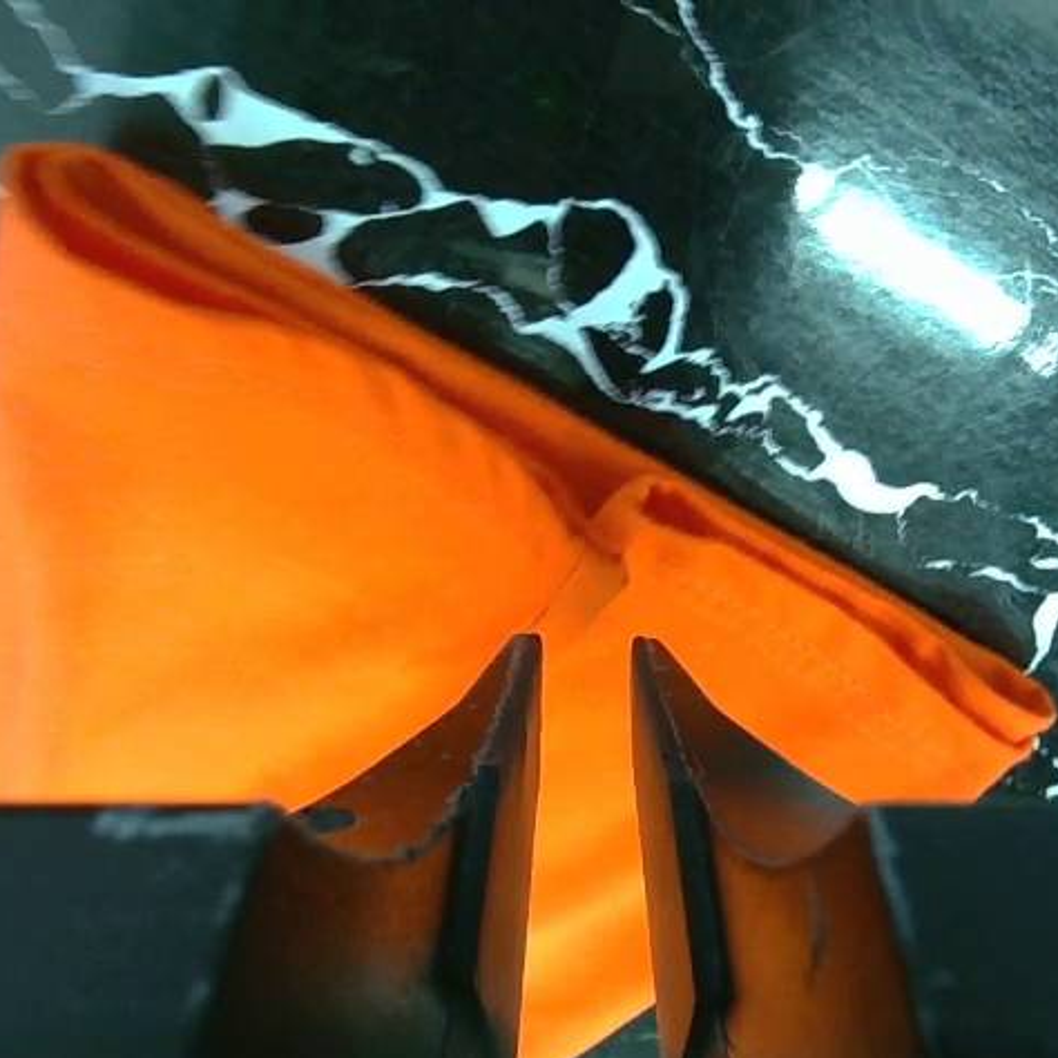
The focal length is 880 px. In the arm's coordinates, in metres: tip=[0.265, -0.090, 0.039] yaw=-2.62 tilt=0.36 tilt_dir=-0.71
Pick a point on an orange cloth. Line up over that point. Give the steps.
Orange cloth: at (260, 518)
Spot straight below the gripper: (595, 602)
Offset right in the picture ≈ -0.063 m
Offset up in the picture ≈ 0.014 m
Picture right, in the arm's axes = (cos(yaw), sin(yaw)) = (cos(-2.62), sin(-2.62)) = (-0.867, -0.498)
Picture up, in the arm's axes = (-sin(yaw), cos(yaw)) = (0.498, -0.867)
Move = offset right · picture right + offset up · picture up = -0.063 · (-0.867, -0.498) + 0.014 · (0.498, -0.867) = (0.062, 0.019) m
New position = tip + move = (0.265, -0.090) + (0.062, 0.019) = (0.327, -0.071) m
Length of the move = √(0.062² + 0.019²) = 0.065 m
Lined up before moving (within 0.02 m)? 0.065 ≥ 0.02, so no
